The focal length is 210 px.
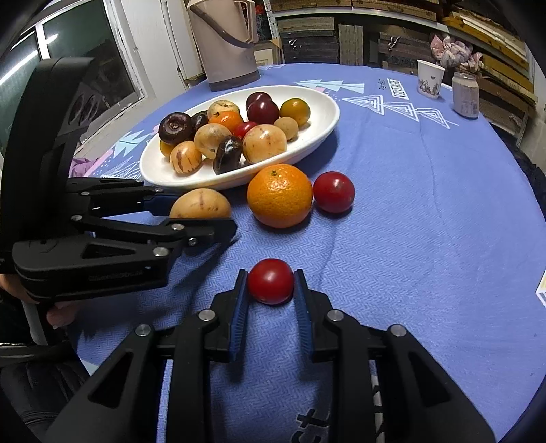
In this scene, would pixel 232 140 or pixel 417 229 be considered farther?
pixel 232 140

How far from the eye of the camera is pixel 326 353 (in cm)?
6.3

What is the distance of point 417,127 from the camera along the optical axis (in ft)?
0.731

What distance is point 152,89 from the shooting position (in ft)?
3.561

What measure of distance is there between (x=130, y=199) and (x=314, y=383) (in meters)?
0.172

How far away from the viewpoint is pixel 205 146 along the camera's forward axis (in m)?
0.190

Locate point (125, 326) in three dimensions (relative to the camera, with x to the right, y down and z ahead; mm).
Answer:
(-115, 82, 123)

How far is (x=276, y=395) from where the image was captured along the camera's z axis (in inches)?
3.35

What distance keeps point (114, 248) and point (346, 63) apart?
1.545 metres

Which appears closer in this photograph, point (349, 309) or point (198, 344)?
point (198, 344)

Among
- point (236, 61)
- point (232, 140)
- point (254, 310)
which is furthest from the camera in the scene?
point (236, 61)

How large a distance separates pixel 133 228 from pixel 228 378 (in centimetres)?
9.8

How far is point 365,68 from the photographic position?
18.41 inches

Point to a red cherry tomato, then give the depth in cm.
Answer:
(270, 281), 11.0 cm

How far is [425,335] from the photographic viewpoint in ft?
0.285

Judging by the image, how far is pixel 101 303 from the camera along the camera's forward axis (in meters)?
0.139

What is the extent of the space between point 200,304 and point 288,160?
12.9 cm

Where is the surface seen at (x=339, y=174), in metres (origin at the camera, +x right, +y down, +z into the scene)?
(0.051, -0.036, 0.145)
